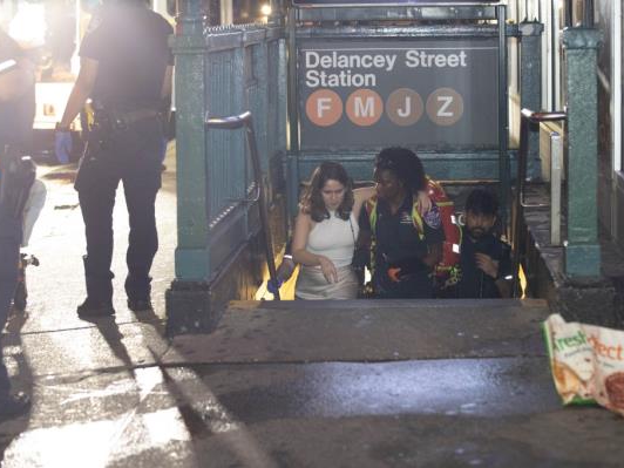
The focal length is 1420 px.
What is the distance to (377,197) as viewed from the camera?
354 inches

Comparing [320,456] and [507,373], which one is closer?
[320,456]

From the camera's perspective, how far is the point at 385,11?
418 inches

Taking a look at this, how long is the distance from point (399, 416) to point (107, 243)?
2888mm

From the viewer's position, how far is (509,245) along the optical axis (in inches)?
375

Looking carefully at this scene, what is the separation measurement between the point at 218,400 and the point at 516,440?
4.50 feet

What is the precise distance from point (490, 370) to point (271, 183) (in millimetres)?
4202

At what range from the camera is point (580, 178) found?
718cm

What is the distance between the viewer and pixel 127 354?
711 centimetres

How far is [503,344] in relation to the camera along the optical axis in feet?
22.7

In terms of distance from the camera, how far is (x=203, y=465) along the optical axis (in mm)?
5369

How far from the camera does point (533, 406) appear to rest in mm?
5999

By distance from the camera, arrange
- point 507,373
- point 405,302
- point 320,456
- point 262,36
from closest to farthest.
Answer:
point 320,456 → point 507,373 → point 405,302 → point 262,36

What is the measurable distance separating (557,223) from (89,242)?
2.73m

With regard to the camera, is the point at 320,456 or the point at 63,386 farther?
the point at 63,386

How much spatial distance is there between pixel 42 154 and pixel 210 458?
565 inches

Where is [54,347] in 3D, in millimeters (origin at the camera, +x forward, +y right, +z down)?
(7382, -1337, 591)

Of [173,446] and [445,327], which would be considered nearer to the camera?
[173,446]

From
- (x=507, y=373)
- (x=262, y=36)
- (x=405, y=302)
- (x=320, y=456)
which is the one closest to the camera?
(x=320, y=456)

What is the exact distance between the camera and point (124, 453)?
5554mm

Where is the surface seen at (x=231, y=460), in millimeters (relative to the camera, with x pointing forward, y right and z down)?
(5416, -306, 863)

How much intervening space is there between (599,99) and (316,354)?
140 inches

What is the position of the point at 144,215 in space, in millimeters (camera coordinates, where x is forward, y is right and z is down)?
(8271, -973, -109)
